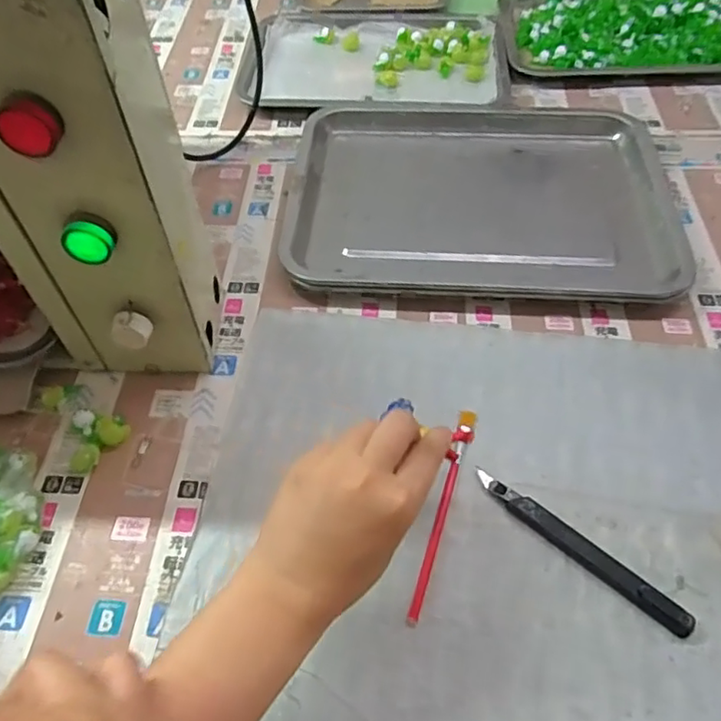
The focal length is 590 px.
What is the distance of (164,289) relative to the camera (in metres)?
0.392

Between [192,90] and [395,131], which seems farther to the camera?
[192,90]

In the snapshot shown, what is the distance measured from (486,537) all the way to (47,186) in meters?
0.338

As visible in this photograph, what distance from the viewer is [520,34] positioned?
743mm

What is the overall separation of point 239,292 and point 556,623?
1.158 ft

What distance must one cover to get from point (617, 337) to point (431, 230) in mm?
198

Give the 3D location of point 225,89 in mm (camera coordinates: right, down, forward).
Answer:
(-163, -326, 707)

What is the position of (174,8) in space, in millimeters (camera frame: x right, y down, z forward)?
(-261, -494, 826)

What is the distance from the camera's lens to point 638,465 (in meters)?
0.418

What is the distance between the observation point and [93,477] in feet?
1.357

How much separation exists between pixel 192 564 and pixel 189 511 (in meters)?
0.036

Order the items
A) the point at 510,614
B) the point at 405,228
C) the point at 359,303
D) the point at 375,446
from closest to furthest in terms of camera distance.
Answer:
the point at 375,446
the point at 510,614
the point at 359,303
the point at 405,228

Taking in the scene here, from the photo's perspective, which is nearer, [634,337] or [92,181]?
[92,181]

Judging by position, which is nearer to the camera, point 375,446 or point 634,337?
point 375,446

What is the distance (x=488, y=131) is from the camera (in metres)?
0.630

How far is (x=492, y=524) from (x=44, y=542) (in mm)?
296

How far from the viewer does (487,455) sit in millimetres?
418

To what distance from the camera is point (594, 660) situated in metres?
0.342

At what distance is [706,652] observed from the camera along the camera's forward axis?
1.118ft

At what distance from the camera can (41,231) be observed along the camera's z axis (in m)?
0.354

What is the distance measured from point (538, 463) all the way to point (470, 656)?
0.138 meters

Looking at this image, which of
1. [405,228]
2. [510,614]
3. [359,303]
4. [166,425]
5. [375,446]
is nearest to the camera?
[375,446]

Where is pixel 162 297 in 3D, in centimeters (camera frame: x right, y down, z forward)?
(-13.4, -4.3, 39.7)
